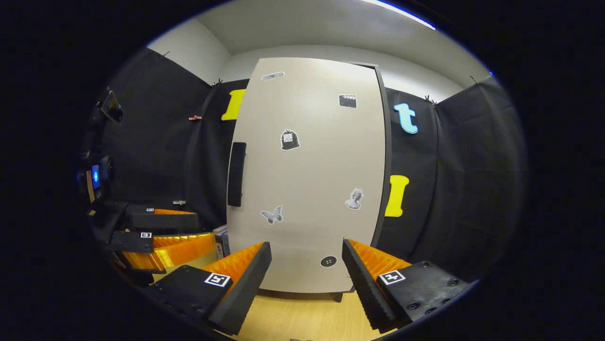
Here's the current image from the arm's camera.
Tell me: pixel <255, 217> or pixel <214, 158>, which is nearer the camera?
Pixel <255, 217>

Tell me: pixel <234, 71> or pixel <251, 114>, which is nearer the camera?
Pixel <251, 114>

